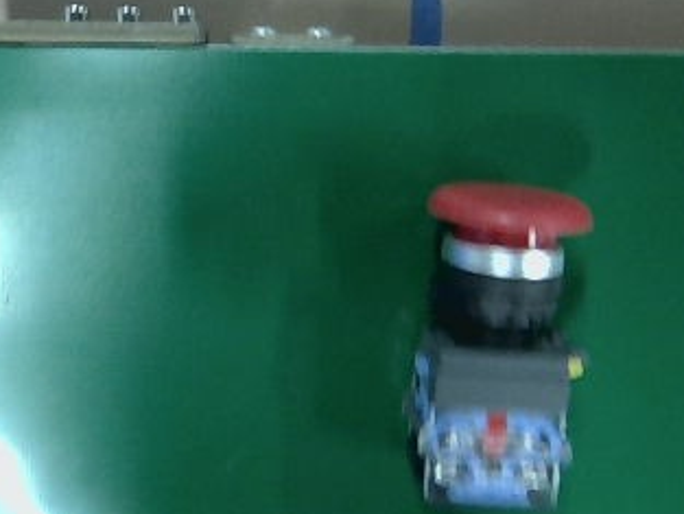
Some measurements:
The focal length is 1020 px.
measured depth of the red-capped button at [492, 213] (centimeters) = 26
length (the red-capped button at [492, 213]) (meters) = 0.04
